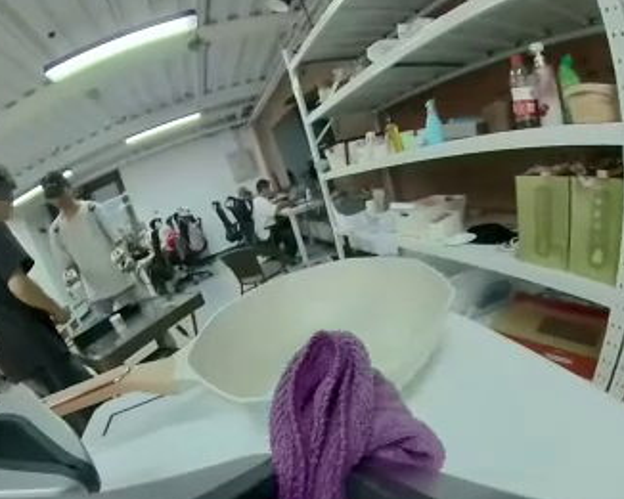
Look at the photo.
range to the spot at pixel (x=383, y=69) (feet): 4.0
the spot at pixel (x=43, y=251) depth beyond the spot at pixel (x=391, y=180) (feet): 5.7
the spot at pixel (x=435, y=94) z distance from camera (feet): 5.6
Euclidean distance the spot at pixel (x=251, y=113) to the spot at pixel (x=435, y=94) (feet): 14.9
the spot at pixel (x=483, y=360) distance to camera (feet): 0.9
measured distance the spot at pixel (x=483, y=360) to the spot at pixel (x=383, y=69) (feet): 4.3
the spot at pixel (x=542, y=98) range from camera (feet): 2.3
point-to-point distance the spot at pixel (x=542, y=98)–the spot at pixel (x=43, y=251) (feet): 21.5
